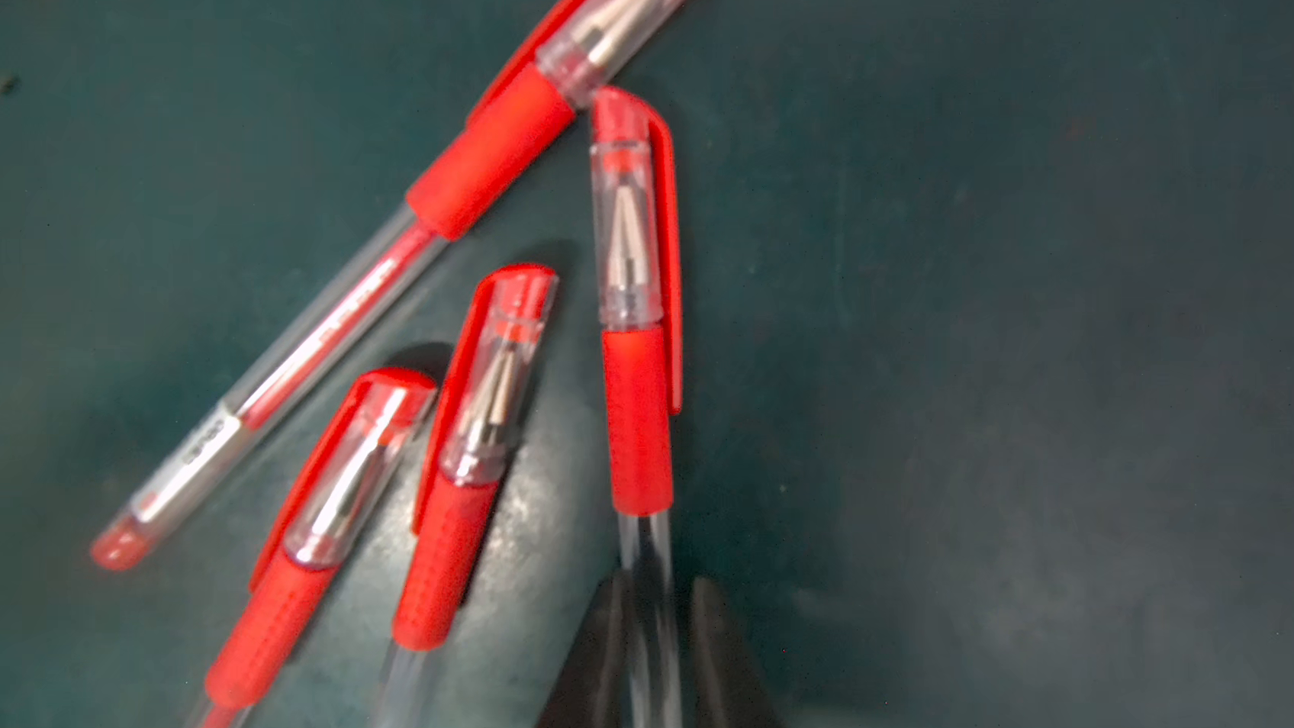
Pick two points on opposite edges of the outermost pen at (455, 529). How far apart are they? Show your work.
Actual size ≈ 1.2 cm
Opposite edges: (415, 519), (482, 537)
Apparent size = √((482 - 415)² + (537 - 519)²) = 69 px
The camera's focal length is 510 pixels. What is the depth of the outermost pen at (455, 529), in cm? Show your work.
Depth = focal length × actual size / apparent size = 510 × 1.2 / 69 = 8.9 cm
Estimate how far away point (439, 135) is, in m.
0.092
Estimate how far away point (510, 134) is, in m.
0.084
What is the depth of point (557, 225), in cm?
9.3
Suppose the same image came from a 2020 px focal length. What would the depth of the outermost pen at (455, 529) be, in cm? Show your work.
Depth = focal length × actual size / apparent size = 2020 × 1.2 / 69 = 35.1 cm
